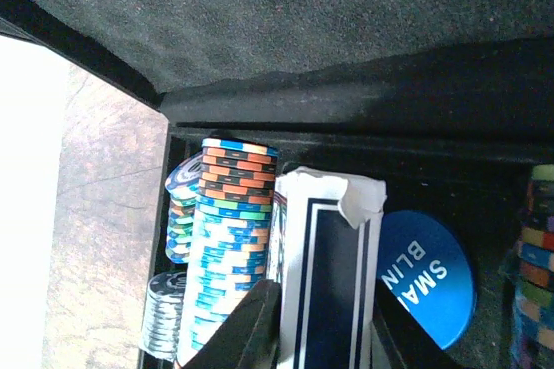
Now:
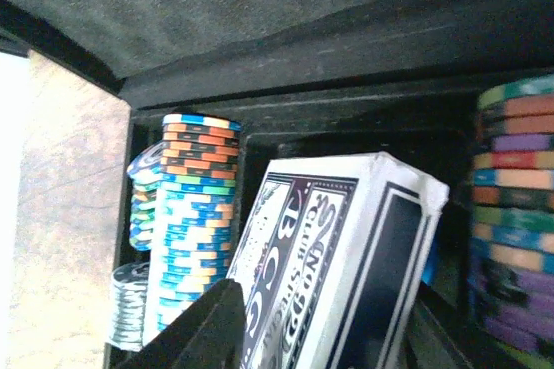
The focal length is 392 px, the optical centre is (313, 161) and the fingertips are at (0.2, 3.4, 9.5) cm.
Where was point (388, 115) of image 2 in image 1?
[432, 164]
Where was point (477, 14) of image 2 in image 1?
[535, 82]
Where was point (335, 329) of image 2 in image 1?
out of view
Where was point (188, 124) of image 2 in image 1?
[227, 149]
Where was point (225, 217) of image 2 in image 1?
[260, 241]
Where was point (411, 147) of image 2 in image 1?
[451, 190]
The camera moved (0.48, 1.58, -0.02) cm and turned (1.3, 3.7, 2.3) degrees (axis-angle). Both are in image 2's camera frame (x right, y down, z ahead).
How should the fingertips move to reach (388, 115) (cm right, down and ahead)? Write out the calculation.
Match in image 1: (432, 164)
Lens distortion: small
Without the rotation = (432, 164) rotated by (-1.3, -3.7, -2.3) degrees = (405, 169)
Parallax in y = 169 - 115 = 54 px
Pixels from centre = 169 - 161 = 8 px
Depth = (focal length · move down - pixels from centre · move ahead) / parallax = (392 · 1.58 - 8 · (-0.02)) / 54 = (619.36 - (-0.16)) / 54 = 619.52 / 54 = 11.5 cm
Right of the camera = (x - centre x) · depth / focal length = (388 - 313) · 11.5 / 392 = 2.2 cm
Down from the camera = (y - centre y) · depth / focal length = (115 - 161) · 11.5 / 392 = -1.3 cm
Offset = (right, down, depth) - fingertips = (2.2, -1.3, 11.5) - (0.2, 3.4, 9.5) = (2.0, -4.7, 2.0) cm
Is that point where the fingertips would close? no
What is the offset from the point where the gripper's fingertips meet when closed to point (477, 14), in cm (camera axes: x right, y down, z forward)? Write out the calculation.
Match in image 1: (535, 82)
Lens distortion: small
Without the rotation = (535, 82) rotated by (-1.3, -3.7, -2.3) degrees = (499, 86)
Parallax in y = 86 - 14 = 72 px
Pixels from centre = 86 - 161 = -75 px
Depth = (focal length · move down - pixels from centre · move ahead) / parallax = (392 · 1.58 - (-75) · (-0.02)) / 72 = (619.36 - 1.5) / 72 = 617.86 / 72 = 8.6 cm
Right of the camera = (x - centre x) · depth / focal length = (477 - 313) · 8.6 / 392 = 3.6 cm
Down from the camera = (y - centre y) · depth / focal length = (14 - 161) · 8.6 / 392 = -3.2 cm
Offset = (right, down, depth) - fingertips = (3.6, -3.2, 8.6) - (0.2, 3.4, 9.5) = (3.4, -6.6, -0.9) cm
Is that point where the fingertips would close? no
